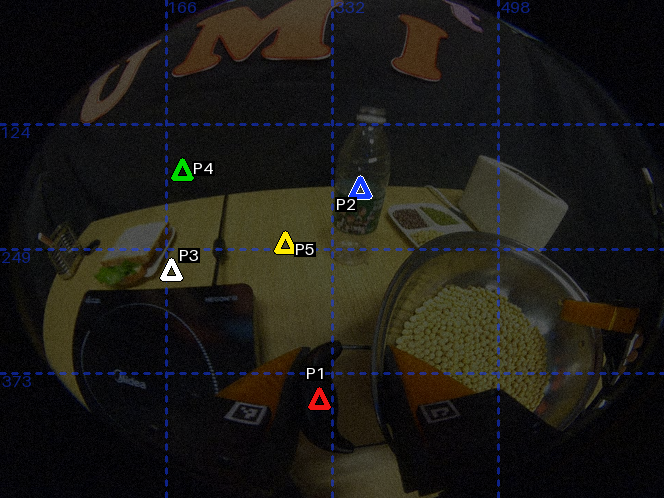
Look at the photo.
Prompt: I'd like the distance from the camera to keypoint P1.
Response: about 3.5 in

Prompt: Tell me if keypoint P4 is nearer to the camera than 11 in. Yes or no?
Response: no

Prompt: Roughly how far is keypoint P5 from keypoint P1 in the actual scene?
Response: about 11.7 in

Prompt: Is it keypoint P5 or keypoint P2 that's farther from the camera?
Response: keypoint P5

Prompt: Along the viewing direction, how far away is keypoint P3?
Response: about 11.2 in

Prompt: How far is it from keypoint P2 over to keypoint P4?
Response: about 17.2 in

